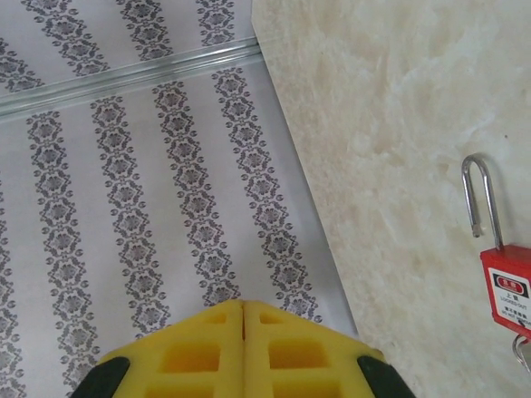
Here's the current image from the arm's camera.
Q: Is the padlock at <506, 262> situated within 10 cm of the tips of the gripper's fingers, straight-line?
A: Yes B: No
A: B
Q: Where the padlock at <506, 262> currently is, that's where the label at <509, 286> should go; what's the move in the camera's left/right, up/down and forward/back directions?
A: left: 0.3 cm; up: 1.4 cm; back: 0.1 cm
